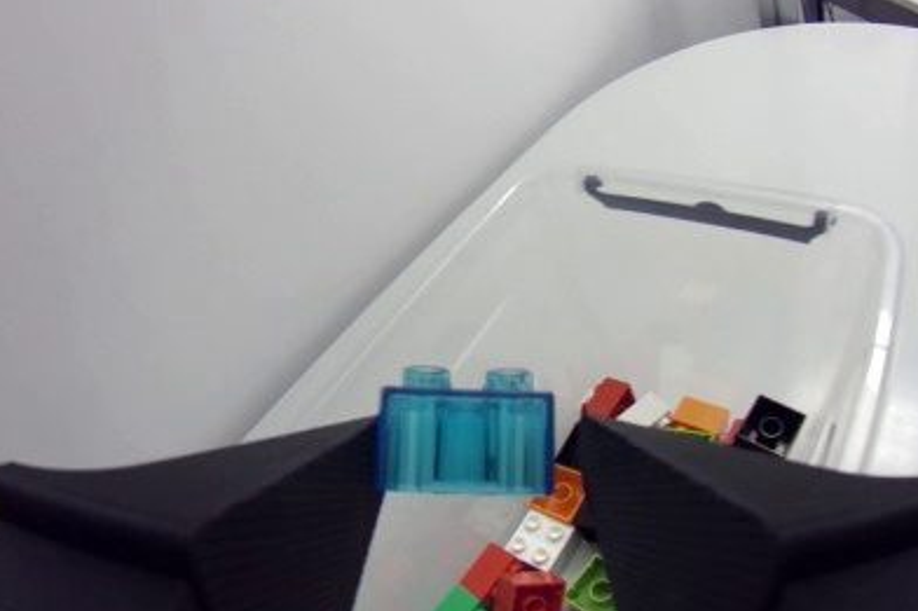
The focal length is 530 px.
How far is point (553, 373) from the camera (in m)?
0.301
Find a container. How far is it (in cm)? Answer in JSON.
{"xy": [858, 256], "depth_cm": 17.4}
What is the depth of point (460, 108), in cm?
58.3
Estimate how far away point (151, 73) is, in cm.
33.6
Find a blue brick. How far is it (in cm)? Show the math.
Pixel: (469, 431)
Opposite edges: (463, 495), (466, 389)
Size in the image = sqrt((466 - 463)^2 + (495 - 389)^2) = 106 px
Real size: about 2.0 cm
Distance = focal length * real size / size in the image = 530 * 2.0 / 106 = 10.0 cm
